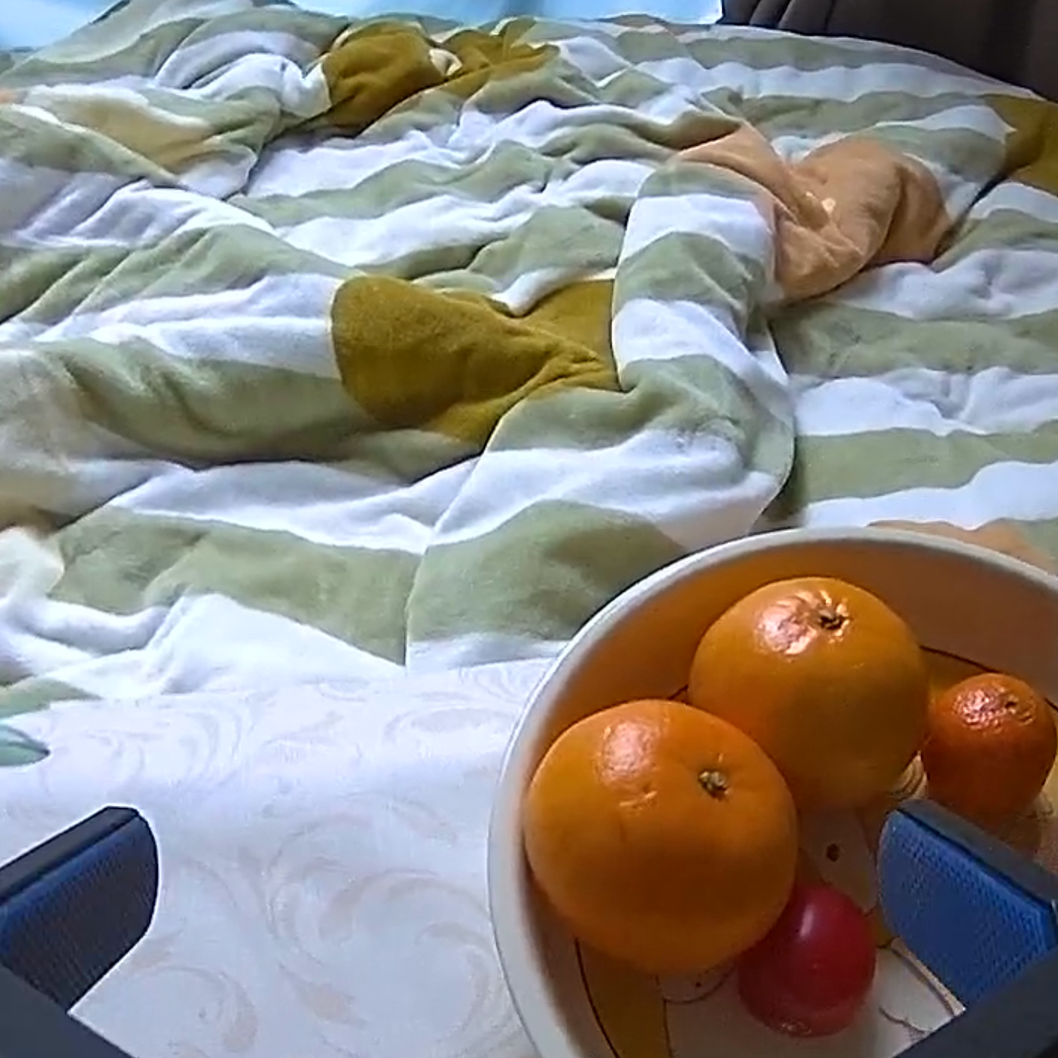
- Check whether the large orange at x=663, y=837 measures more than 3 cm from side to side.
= yes
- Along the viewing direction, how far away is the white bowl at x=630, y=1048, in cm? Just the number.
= 21.9
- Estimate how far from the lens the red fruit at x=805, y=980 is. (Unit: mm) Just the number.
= 214
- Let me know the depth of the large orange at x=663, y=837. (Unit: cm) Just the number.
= 20.4
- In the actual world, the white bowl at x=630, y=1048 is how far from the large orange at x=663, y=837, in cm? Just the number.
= 5.3
